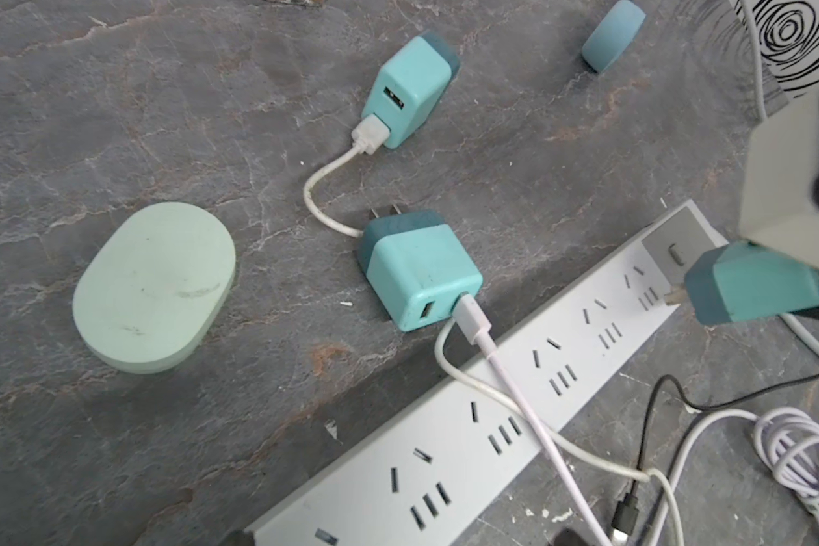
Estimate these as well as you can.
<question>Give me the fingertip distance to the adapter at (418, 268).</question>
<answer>4.3 in</answer>
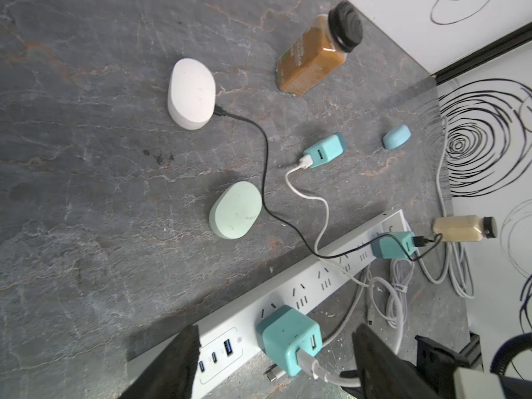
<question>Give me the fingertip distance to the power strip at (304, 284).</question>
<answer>6.4 in</answer>
